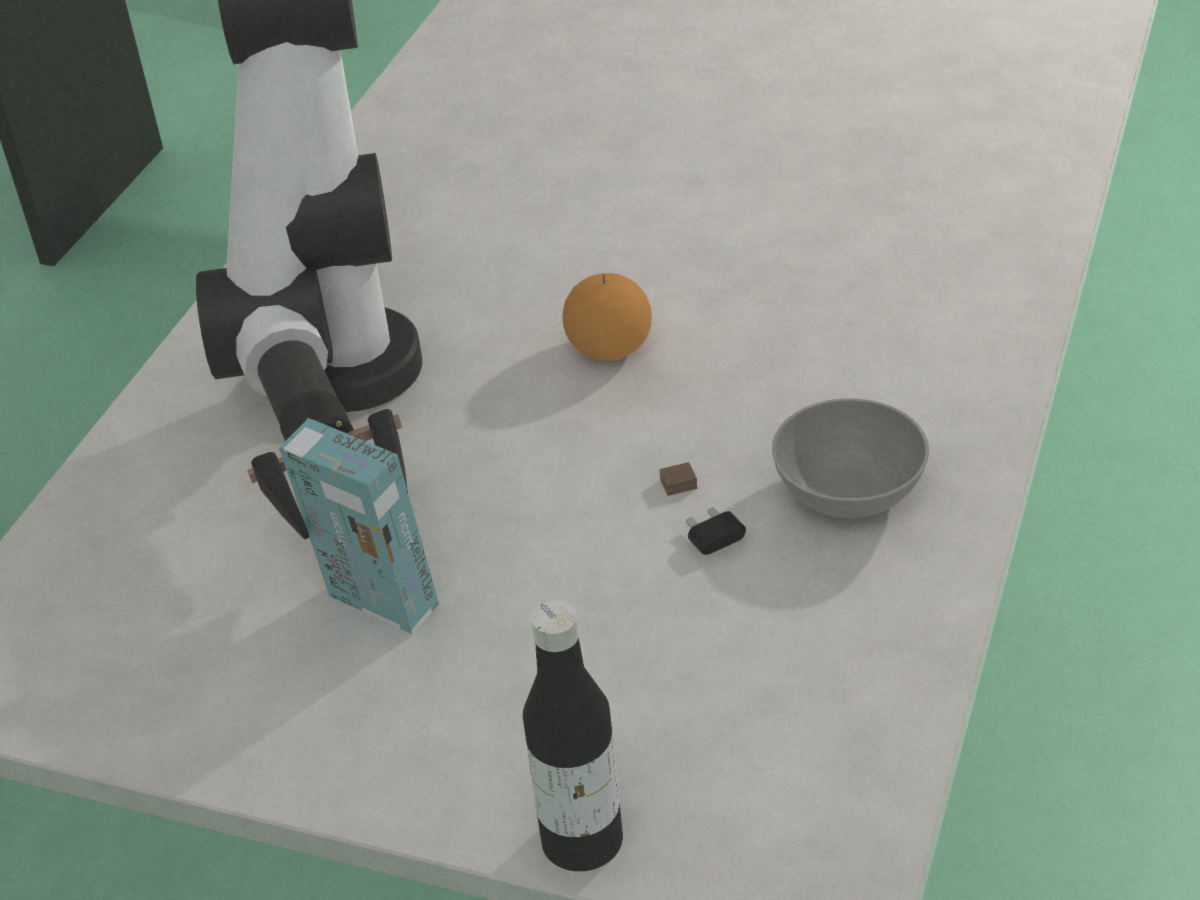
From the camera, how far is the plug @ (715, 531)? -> about 5 ft
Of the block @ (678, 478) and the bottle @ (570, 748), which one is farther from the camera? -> the block
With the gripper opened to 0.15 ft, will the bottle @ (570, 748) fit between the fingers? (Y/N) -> N
